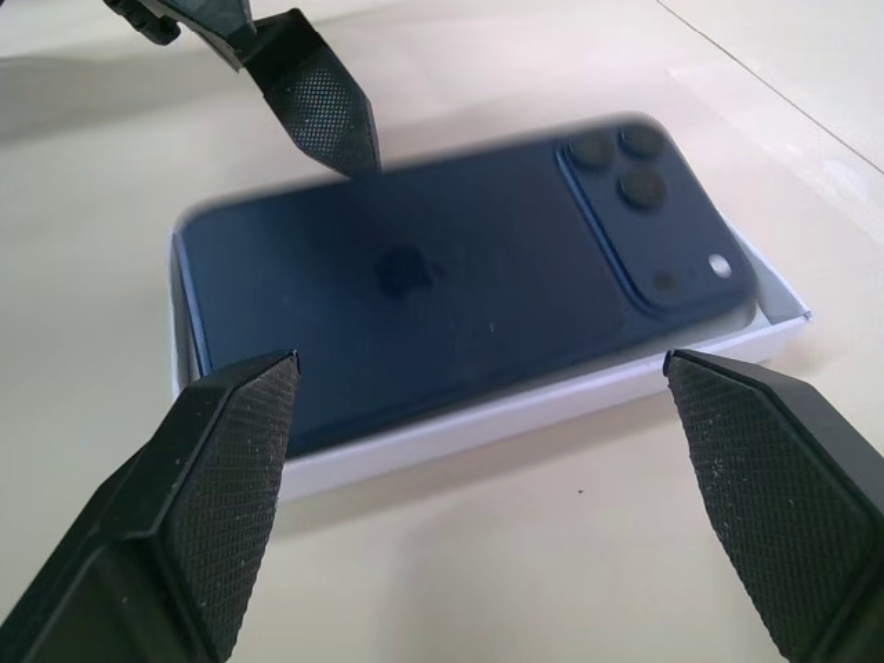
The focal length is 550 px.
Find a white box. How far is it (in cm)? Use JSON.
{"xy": [502, 421], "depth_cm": 16.1}
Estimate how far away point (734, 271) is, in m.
0.182
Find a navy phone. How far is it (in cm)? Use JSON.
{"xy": [431, 286], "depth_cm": 16.8}
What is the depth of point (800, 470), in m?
0.065
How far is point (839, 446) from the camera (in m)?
0.063
